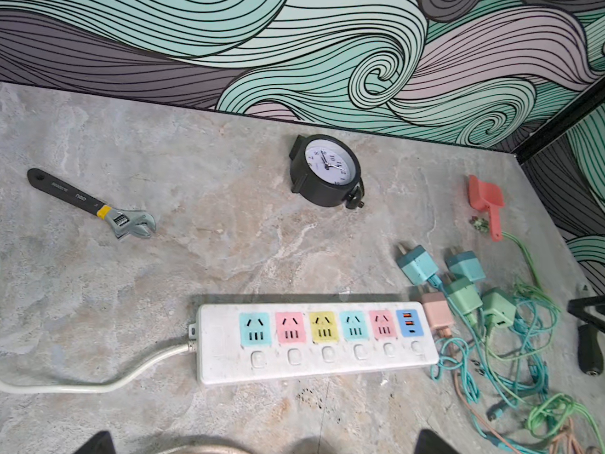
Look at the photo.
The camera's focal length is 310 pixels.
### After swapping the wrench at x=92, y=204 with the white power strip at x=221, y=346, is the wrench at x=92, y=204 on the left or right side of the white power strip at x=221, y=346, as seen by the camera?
right

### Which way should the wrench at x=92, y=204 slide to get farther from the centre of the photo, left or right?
left

